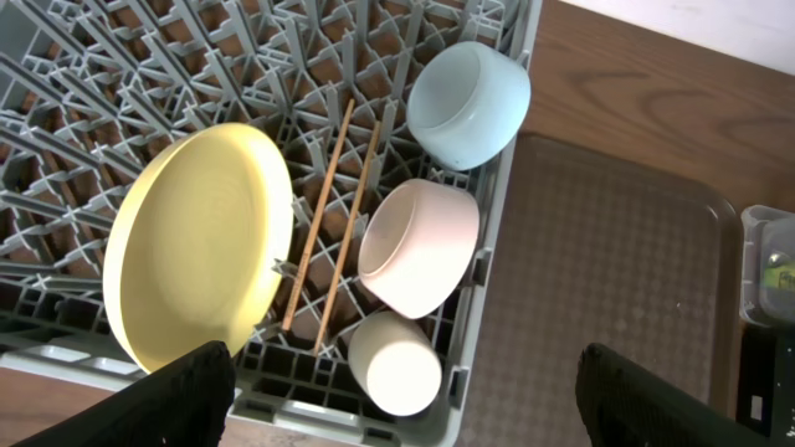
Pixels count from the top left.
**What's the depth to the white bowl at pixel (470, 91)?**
32.9 cm from the camera.

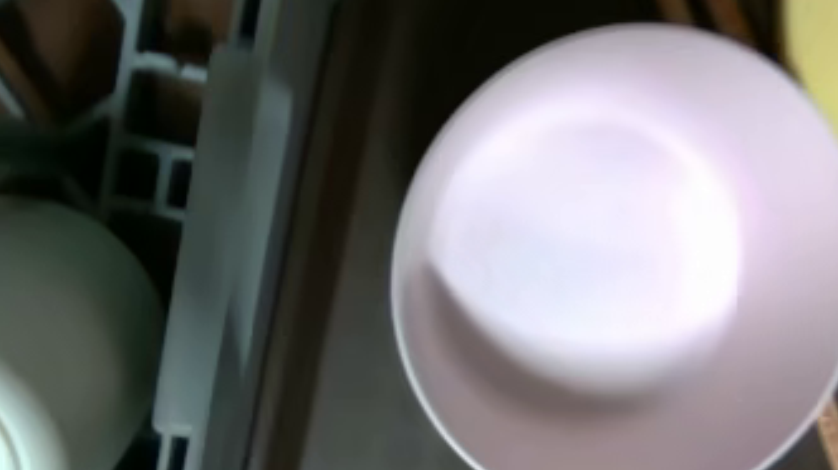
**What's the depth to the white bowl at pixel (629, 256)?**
24.3 cm from the camera.

